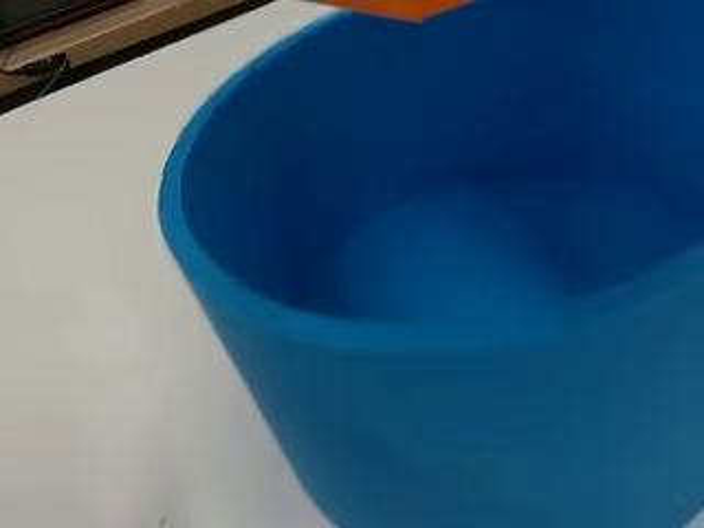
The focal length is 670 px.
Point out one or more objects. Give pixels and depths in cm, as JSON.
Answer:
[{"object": "cup", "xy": [328, 163], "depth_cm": 25.5}]

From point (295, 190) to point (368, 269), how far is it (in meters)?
0.05

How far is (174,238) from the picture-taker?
0.16 metres

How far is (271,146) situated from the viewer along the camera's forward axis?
230 mm

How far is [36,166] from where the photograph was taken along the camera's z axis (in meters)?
0.43

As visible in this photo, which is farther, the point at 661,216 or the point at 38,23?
the point at 38,23

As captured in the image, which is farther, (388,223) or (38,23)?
(38,23)

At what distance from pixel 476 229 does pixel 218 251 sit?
0.399 feet

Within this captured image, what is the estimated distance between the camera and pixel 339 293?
26.4 centimetres

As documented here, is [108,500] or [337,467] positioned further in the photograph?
[108,500]

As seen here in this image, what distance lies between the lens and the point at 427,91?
0.26m

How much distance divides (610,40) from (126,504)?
0.23 metres

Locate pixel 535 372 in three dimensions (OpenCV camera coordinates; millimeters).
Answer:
(33, 20, 123)

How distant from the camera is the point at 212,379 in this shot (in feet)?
0.88

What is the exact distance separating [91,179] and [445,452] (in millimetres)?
329

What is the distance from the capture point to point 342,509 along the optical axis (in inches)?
7.57

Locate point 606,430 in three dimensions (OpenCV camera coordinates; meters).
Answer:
(0.052, 0.034, 0.139)

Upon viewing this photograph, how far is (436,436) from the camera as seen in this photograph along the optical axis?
0.459 ft
